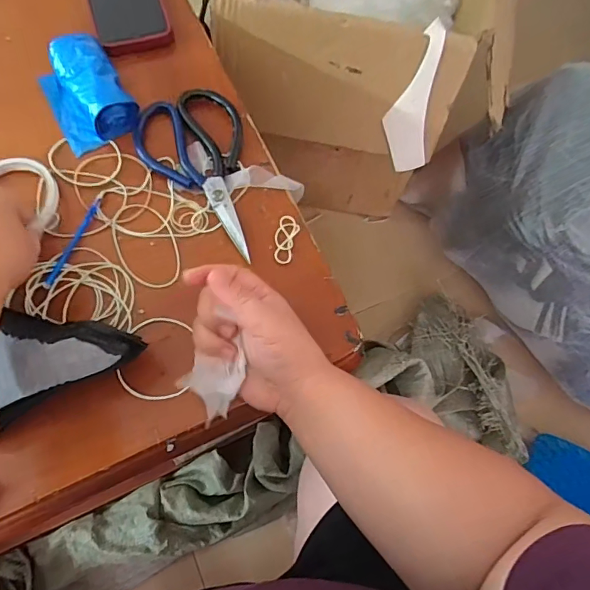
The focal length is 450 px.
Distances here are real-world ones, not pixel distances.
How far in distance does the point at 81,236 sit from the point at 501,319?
27.19 inches

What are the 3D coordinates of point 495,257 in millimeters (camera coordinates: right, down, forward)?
(307, -56, 701)

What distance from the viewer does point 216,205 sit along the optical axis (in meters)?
0.441

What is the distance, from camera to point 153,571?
674 millimetres

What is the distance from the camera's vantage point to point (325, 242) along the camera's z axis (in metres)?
0.935

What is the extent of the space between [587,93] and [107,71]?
2.059 ft

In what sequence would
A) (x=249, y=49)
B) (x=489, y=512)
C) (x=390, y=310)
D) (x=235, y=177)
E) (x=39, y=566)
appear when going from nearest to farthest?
(x=489, y=512) < (x=235, y=177) < (x=249, y=49) < (x=39, y=566) < (x=390, y=310)

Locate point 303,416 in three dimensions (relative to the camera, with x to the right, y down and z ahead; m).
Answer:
(0.006, 0.092, 0.338)

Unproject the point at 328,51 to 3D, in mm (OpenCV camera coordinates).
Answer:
(39, -288, 562)

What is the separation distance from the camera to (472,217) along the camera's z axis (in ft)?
2.331

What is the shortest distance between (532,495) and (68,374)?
1.104 ft

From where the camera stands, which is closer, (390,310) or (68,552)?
(68,552)

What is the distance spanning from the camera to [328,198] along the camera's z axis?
2.924 feet

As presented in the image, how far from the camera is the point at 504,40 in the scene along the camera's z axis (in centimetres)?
70.9

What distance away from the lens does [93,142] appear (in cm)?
46.9

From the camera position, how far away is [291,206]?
0.458 metres

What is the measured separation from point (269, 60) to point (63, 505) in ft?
1.731

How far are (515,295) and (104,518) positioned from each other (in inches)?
27.82

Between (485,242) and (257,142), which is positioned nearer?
(257,142)

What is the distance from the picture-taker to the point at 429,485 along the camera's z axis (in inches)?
12.09

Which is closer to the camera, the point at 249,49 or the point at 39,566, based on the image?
the point at 249,49

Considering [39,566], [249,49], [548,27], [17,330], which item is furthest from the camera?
[548,27]

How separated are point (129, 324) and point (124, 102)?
21.9 centimetres
